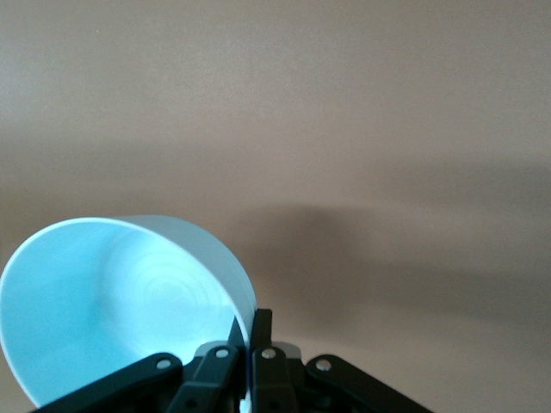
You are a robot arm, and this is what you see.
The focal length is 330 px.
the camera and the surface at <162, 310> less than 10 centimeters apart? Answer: No
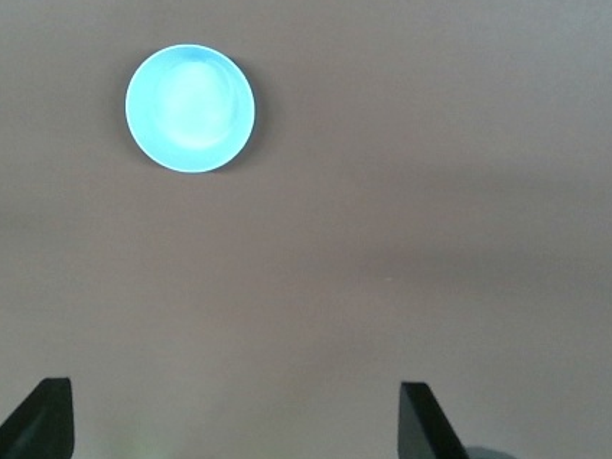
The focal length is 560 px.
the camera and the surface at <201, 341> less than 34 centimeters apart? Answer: No
